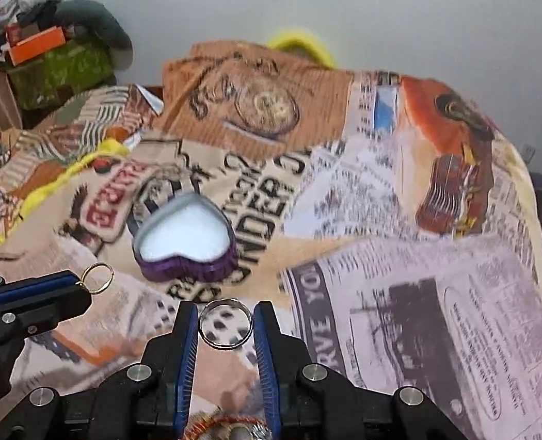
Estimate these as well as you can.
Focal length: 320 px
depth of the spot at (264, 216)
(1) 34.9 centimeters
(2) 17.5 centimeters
1

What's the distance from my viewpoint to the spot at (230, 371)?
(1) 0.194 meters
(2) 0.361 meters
1

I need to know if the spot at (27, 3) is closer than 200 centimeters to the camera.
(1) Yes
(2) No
1

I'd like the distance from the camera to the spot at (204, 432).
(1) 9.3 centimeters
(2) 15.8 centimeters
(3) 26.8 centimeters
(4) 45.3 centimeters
2

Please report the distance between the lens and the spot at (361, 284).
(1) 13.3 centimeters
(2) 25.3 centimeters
2

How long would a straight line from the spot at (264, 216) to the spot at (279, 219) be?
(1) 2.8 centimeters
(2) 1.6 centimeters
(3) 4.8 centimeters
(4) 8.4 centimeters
2

